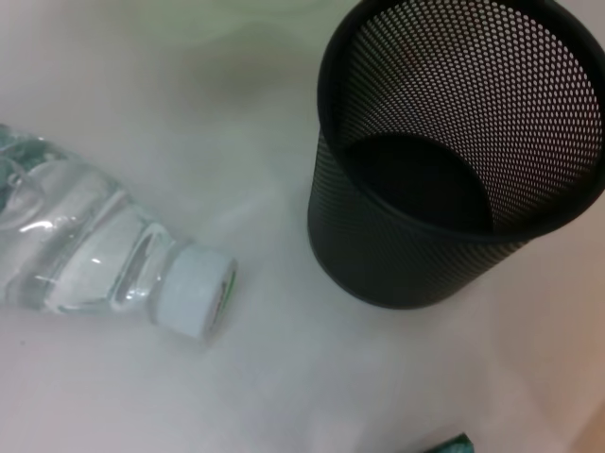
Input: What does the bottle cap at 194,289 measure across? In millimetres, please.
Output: Approx. 23 millimetres.
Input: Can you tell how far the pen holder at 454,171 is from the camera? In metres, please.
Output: Approx. 0.257 metres.
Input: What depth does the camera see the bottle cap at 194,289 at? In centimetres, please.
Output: Approx. 19.4 centimetres.
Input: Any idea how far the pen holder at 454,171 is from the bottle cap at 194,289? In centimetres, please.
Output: Approx. 13.0 centimetres.
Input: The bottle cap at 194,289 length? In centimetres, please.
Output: Approx. 3.2 centimetres.
